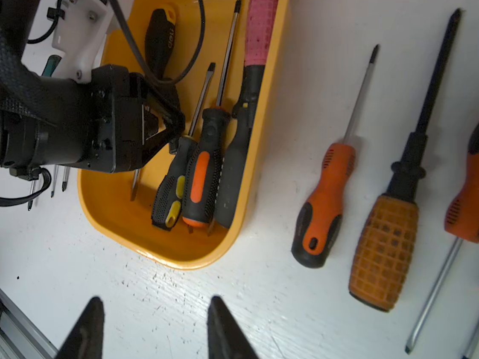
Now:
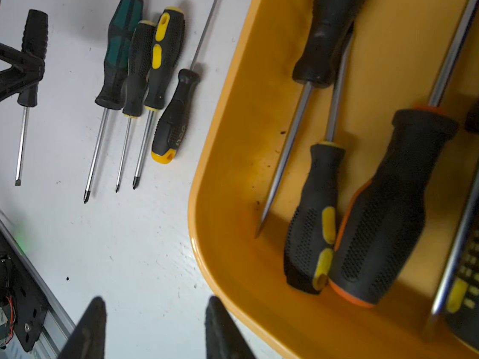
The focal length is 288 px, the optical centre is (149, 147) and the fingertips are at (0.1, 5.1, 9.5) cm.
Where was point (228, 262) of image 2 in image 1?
[111, 217]
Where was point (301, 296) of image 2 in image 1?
[160, 231]
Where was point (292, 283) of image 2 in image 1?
[155, 224]
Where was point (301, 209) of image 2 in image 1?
[166, 177]
